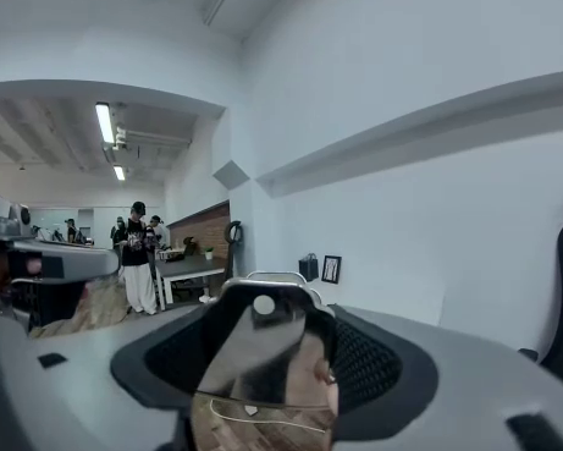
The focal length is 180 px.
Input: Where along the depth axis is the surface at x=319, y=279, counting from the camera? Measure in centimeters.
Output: 114.4cm
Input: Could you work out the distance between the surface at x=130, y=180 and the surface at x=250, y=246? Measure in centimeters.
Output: 593.6cm
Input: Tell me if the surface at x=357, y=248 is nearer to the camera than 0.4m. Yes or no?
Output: no
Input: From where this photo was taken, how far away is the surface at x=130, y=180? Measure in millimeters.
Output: 4740mm
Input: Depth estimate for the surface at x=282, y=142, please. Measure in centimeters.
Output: 111.5cm
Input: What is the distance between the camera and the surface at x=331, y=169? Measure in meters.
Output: 1.065m
